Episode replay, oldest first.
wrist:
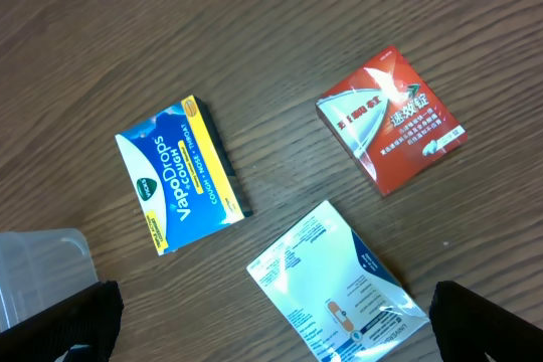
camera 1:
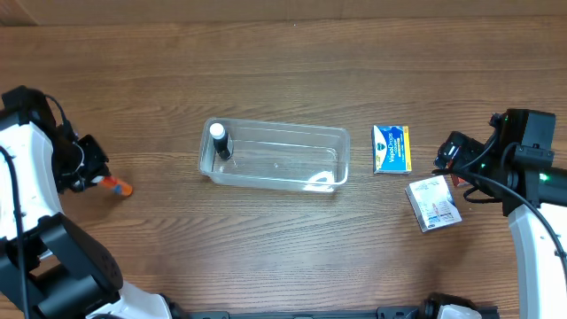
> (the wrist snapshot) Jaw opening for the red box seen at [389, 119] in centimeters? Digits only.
7.2
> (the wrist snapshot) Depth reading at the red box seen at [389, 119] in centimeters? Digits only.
23.5
